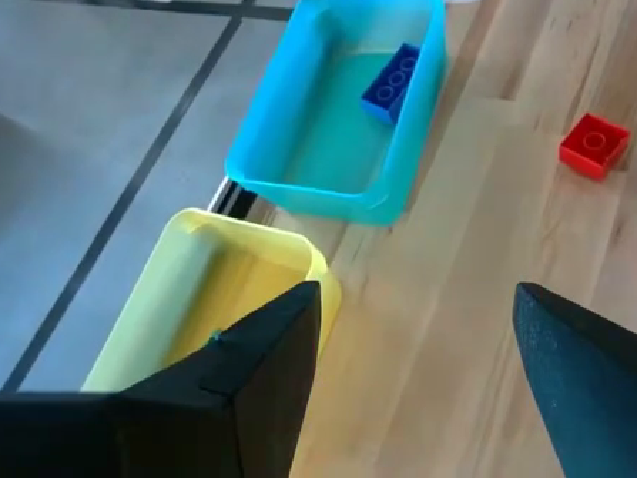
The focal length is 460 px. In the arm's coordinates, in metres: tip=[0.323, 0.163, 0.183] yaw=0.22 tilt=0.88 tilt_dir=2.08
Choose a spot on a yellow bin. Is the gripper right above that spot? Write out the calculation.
Yellow bin: pixel (227, 263)
Going straight down, the gripper lands at: (510, 401)
Offset right in the picture ≈ -0.206 m
Offset up in the picture ≈ 0.112 m
Picture right, in the arm's axes = (cos(yaw), sin(yaw)) = (cos(0.22), sin(0.22)) = (0.976, 0.218)
Picture up, in the arm's axes = (-sin(yaw), cos(yaw)) = (-0.218, 0.976)
Move = offset right × picture right + offset up × picture up = -0.206 × (0.976, 0.218) + 0.112 × (-0.218, 0.976) = (-0.225, 0.064) m
New position = tip + move = (0.323, 0.163) + (-0.225, 0.064) = (0.098, 0.227) m
Distance to move = √((-0.225)² + 0.064²) = 0.234 m
Lined up (within 0.02 m)? 0.234 ≥ 0.02, so no
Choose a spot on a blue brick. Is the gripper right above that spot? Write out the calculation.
Blue brick: pixel (385, 94)
Going straight down, the gripper lands at: (510, 401)
Offset right in the picture ≈ -0.064 m
Offset up in the picture ≈ 0.228 m
Picture right, in the arm's axes = (cos(yaw), sin(yaw)) = (cos(0.22), sin(0.22)) = (0.976, 0.218)
Picture up, in the arm's axes = (-sin(yaw), cos(yaw)) = (-0.218, 0.976)
Move = offset right × picture right + offset up × picture up = -0.064 × (0.976, 0.218) + 0.228 × (-0.218, 0.976) = (-0.112, 0.209) m
New position = tip + move = (0.323, 0.163) + (-0.112, 0.209) = (0.211, 0.372) m
Distance to move = √((-0.112)² + 0.209²) = 0.237 m
Lined up (within 0.02 m)? 0.237 ≥ 0.02, so no
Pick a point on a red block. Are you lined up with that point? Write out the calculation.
Red block: pixel (594, 144)
Going straight down, the gripper lands at: (510, 401)
Offset right in the picture ≈ 0.076 m
Offset up in the picture ≈ 0.152 m
Picture right, in the arm's axes = (cos(yaw), sin(yaw)) = (cos(0.22), sin(0.22)) = (0.976, 0.218)
Picture up, in the arm's axes = (-sin(yaw), cos(yaw)) = (-0.218, 0.976)
Move = offset right × picture right + offset up × picture up = 0.076 × (0.976, 0.218) + 0.152 × (-0.218, 0.976) = (0.041, 0.165) m
New position = tip + move = (0.323, 0.163) + (0.041, 0.165) = (0.364, 0.328) m
Distance to move = √(0.041² + 0.165²) = 0.170 m
Lined up (within 0.02 m)? 0.170 ≥ 0.02, so no
